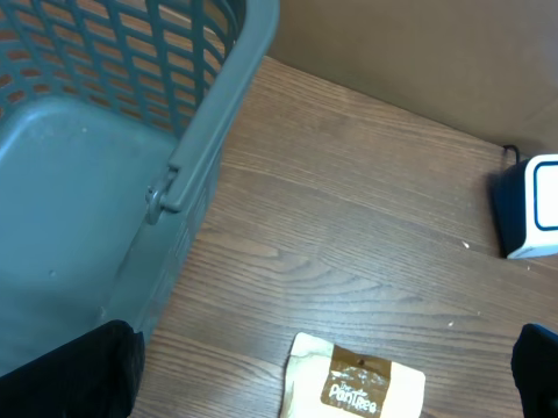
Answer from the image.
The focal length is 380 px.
Would a gripper nudging the grey basket at (97, 86) straight to the image's closest side edge push it right or left?
a. right b. left
-> b
Nudging the grey basket at (97, 86) so it sits further from the image's vertical centre line means moving it which way, left or right?
a. left b. right
-> a
